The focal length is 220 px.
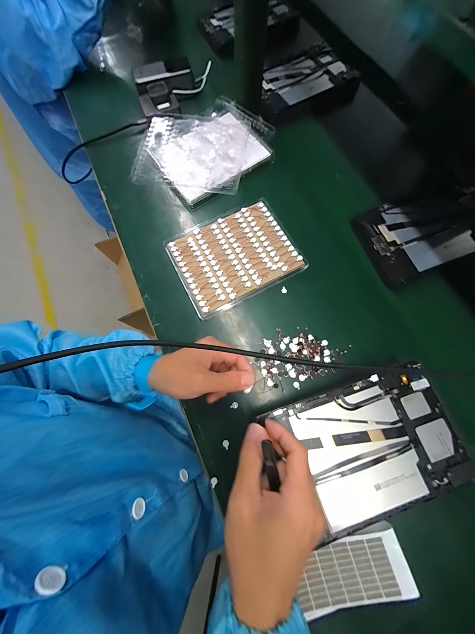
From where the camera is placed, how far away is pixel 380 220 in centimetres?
40.6

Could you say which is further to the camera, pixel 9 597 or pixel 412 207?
pixel 412 207

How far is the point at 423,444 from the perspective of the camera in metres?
0.27

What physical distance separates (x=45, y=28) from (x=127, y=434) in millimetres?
883

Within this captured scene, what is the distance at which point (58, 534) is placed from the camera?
0.18 meters

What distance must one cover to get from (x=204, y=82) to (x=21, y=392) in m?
0.72

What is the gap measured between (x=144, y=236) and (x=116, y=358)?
0.27 m

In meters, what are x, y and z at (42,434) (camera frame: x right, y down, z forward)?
(-0.181, 0.109, 0.201)

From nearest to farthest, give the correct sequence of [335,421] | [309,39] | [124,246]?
1. [335,421]
2. [124,246]
3. [309,39]

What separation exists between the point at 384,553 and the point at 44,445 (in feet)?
1.33

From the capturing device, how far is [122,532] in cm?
22.7

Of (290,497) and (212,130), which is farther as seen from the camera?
(212,130)

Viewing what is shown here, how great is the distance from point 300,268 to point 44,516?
42.0cm

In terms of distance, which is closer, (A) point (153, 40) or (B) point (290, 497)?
(B) point (290, 497)

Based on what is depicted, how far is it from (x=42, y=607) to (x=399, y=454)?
1.146 ft

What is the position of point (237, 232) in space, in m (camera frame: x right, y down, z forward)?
(0.000, -0.156, 0.400)

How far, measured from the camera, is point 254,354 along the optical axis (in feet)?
0.74

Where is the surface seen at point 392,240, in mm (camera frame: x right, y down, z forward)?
(279, -137, 389)

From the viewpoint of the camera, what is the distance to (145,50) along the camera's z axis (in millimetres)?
634

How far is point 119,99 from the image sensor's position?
23.76 inches

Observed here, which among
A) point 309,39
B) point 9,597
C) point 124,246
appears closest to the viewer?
point 9,597

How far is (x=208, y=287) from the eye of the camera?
371 millimetres

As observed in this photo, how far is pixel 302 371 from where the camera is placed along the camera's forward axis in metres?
0.35
